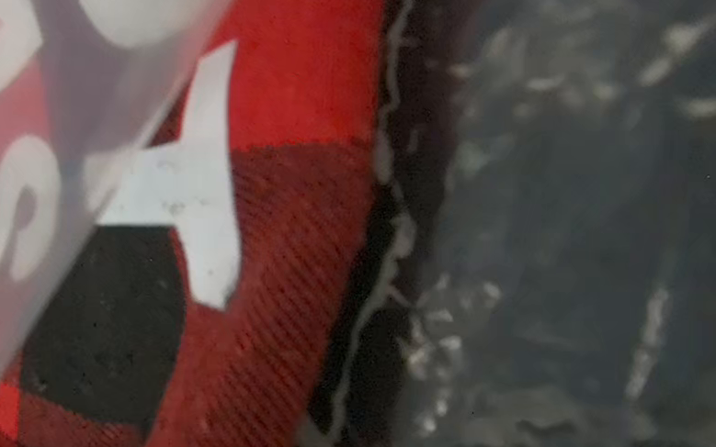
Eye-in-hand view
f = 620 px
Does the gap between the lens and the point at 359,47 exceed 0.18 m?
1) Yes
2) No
2) No
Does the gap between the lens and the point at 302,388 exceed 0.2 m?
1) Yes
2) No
2) No
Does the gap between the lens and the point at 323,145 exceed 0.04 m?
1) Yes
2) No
1) Yes
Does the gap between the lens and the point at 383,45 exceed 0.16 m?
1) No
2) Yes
1) No
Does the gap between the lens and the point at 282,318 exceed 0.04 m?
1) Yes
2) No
1) Yes
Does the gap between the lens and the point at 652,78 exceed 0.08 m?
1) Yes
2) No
2) No
